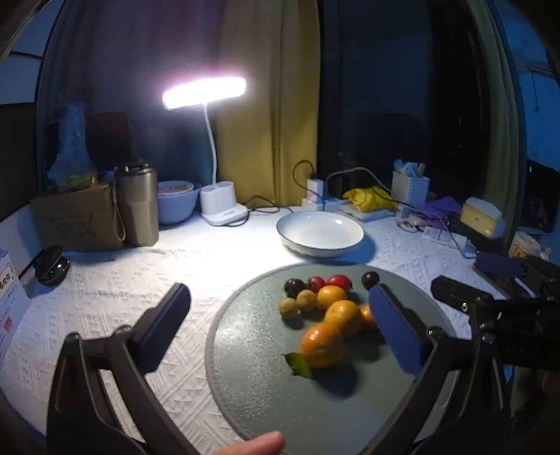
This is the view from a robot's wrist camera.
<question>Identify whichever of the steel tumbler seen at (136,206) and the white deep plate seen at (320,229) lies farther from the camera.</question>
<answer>The white deep plate sits farther back.</answer>
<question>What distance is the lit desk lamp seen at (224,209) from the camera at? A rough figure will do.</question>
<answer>About 521 millimeters.</answer>
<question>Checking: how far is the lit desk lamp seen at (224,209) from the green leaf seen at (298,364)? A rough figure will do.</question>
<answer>About 415 millimeters apart.</answer>
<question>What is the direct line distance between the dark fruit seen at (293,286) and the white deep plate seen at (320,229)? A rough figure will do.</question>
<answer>They're about 229 millimeters apart.</answer>
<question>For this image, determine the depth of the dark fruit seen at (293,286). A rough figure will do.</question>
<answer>Around 267 millimeters.</answer>
